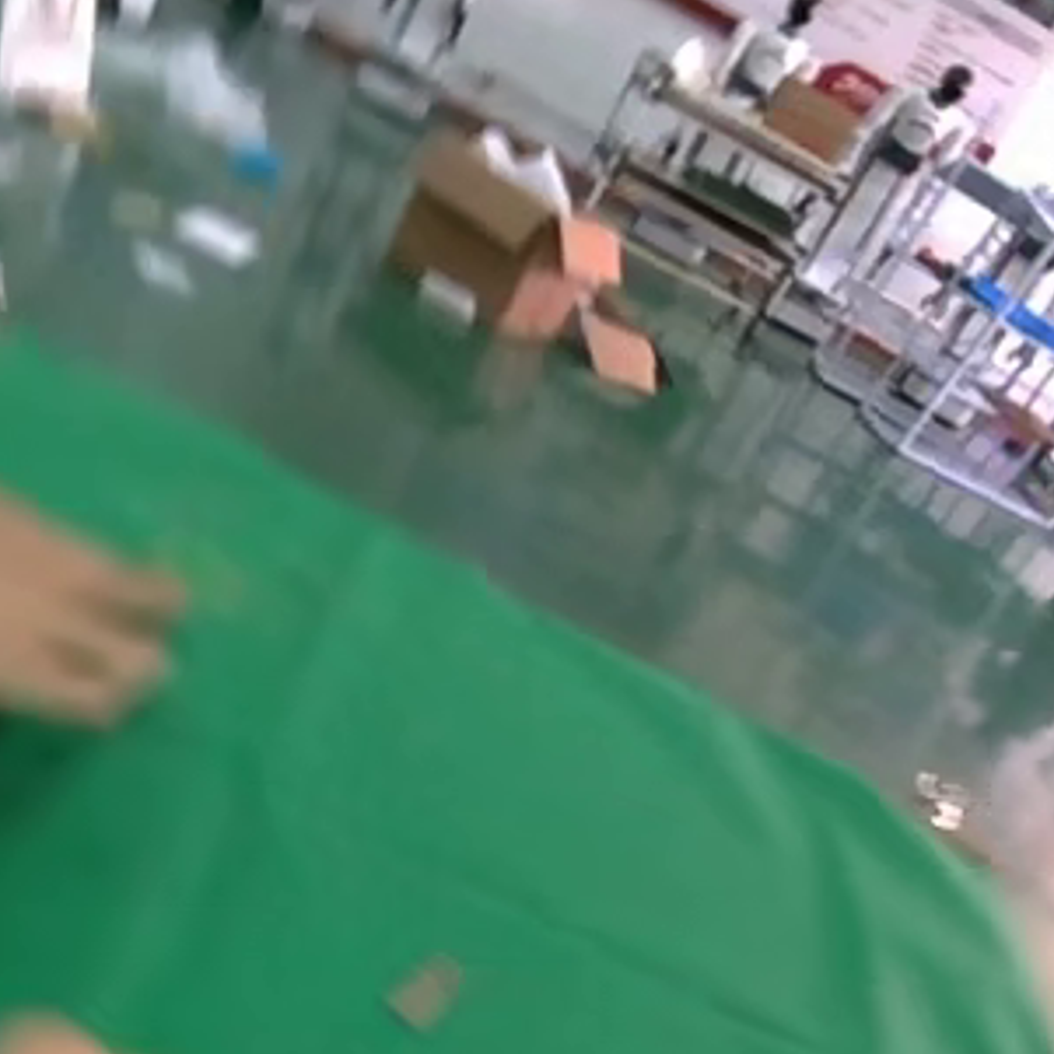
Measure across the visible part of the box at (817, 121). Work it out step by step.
Actual span ≈ 40.3 cm
Edges: (771, 95), (856, 143)
Apparent span = sqrt((856 - 771)^2 + (143 - 95)^2) = 98 px
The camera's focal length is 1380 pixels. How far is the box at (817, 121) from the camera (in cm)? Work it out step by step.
Depth = focal length * actual span / apparent span = 1380 * 40.3 / 98 = 567.5 cm
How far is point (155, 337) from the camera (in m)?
2.98
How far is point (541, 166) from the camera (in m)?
4.08
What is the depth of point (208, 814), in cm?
45.7
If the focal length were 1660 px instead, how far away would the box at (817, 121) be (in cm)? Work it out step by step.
Depth = focal length * actual span / apparent span = 1660 * 40.3 / 98 = 682.6 cm
